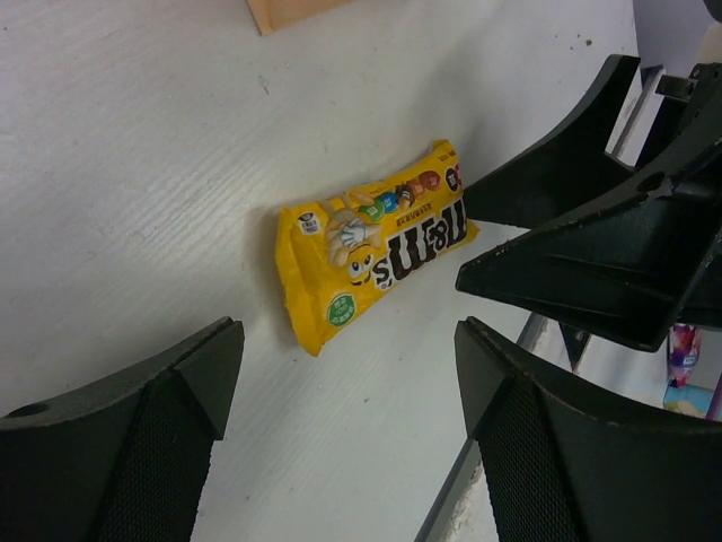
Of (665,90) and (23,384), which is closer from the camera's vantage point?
(23,384)

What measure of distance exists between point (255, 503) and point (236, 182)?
138 mm

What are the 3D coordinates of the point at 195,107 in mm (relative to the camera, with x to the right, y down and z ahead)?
(-62, -59, 156)

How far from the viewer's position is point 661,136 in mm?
224

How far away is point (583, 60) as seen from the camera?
15.47 inches

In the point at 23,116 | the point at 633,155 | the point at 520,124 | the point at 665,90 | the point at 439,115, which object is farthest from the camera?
the point at 633,155

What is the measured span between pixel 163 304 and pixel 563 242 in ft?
0.497

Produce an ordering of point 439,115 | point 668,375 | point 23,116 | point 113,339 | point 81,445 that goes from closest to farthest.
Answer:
point 81,445, point 23,116, point 113,339, point 439,115, point 668,375

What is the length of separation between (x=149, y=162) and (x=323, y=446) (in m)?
0.151

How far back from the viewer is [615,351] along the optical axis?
55.3 cm

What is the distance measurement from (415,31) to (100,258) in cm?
19.0

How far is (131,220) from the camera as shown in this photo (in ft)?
0.476

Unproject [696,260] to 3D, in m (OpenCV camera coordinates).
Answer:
(0.116, -0.005, 0.154)

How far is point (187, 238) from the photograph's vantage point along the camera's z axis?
0.159 metres

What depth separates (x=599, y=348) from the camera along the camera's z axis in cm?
50.6

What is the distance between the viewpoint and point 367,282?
203 mm

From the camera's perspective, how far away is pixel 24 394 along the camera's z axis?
0.130m

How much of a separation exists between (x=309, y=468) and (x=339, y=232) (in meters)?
0.116

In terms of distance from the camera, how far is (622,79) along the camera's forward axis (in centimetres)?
22.6

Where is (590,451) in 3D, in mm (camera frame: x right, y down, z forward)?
(35, 27, 68)

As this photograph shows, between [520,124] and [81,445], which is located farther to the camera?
[520,124]

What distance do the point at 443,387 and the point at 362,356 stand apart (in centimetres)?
8.4

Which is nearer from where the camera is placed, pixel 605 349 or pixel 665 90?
pixel 665 90
